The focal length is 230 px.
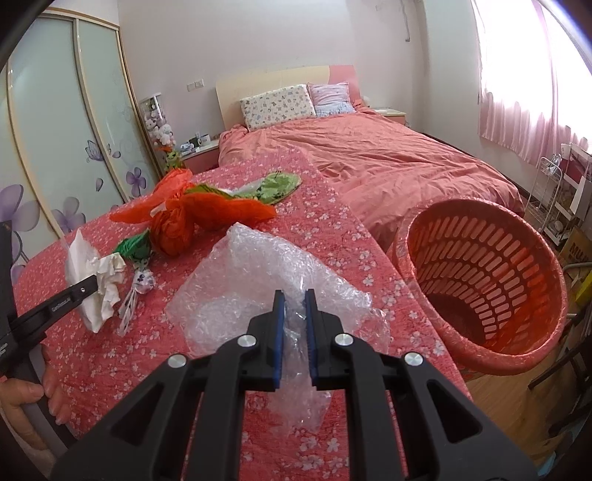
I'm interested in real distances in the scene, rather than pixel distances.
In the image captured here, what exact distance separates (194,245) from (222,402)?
26.5 centimetres

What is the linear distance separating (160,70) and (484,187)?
2789 mm

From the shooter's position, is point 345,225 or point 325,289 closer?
point 325,289

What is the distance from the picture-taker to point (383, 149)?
1157 mm

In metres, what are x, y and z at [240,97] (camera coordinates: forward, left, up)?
(1.881, 0.536, 1.430)

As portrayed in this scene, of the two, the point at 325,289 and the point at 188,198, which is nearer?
the point at 325,289

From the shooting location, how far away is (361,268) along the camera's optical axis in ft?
0.702

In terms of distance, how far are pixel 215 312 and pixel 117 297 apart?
18.1cm

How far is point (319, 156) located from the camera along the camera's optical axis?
3.805 feet

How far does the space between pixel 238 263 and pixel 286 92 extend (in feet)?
7.394

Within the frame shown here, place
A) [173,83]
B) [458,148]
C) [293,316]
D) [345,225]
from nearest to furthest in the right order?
[293,316]
[345,225]
[173,83]
[458,148]

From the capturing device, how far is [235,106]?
1.918m

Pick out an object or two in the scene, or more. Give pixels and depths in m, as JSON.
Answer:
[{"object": "orange slotted basket", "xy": [485, 281], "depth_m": 0.316}, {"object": "bed", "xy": [370, 155], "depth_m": 1.089}]

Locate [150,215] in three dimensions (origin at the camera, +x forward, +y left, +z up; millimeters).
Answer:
(318, 236, 43)

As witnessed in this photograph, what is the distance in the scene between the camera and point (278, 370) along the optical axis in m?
0.066

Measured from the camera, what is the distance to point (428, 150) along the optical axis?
1077mm

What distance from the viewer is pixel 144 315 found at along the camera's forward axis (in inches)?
8.02

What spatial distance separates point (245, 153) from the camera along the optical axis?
140.1 cm
